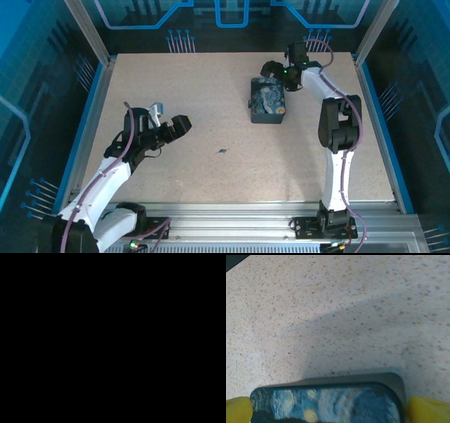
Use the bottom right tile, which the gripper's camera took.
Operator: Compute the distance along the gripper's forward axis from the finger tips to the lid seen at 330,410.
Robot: 6mm
